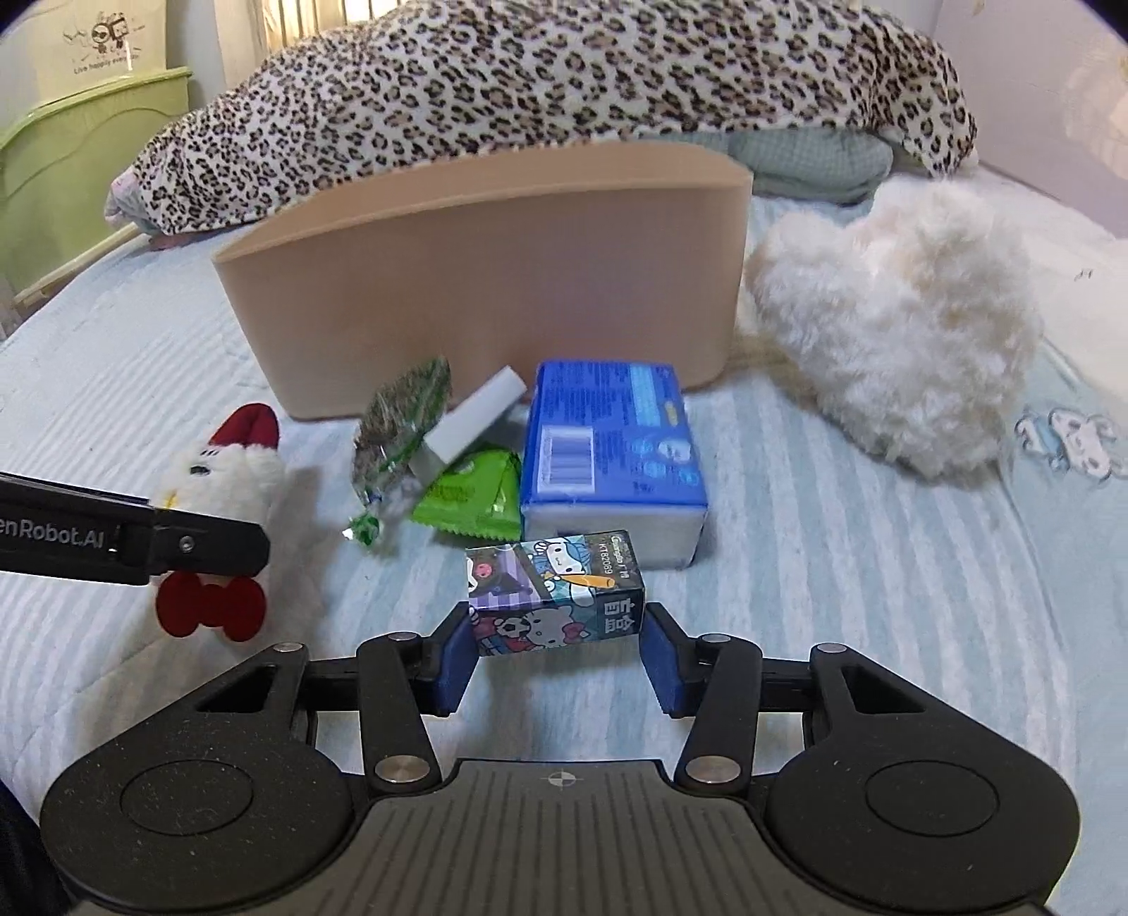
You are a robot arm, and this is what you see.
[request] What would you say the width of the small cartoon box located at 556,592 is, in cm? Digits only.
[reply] 2.9
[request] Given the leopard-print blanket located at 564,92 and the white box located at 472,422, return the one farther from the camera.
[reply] leopard-print blanket
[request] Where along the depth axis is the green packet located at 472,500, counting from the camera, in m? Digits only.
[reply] 0.214
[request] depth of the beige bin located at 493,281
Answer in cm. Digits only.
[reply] 22.5
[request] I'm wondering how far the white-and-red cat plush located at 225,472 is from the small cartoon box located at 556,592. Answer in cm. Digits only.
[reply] 13.1
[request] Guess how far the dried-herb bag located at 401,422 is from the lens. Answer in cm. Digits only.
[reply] 21.9
